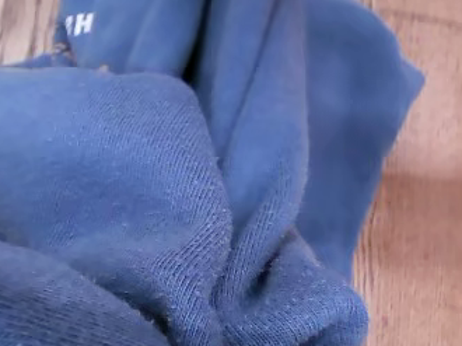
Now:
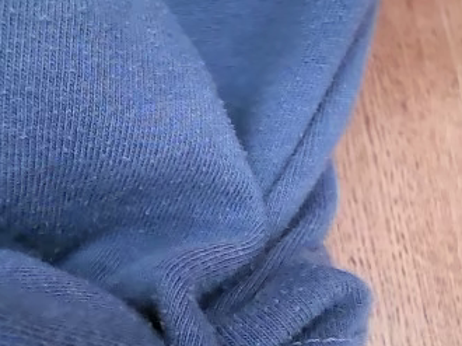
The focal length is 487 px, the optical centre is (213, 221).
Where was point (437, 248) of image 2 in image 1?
out of view
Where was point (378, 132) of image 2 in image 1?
out of view
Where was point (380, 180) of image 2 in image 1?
out of view
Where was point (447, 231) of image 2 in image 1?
out of view
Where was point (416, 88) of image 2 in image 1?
out of view
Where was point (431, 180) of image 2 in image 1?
out of view
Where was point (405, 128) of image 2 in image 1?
out of view
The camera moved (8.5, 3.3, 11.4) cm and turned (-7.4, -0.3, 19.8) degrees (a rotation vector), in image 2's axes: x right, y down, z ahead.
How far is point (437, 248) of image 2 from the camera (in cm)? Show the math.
In image 1: out of view, so can't triangulate
Depth ≈ 18.3 cm
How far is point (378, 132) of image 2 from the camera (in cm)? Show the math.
In image 1: out of view, so can't triangulate
Depth ≈ 17.7 cm
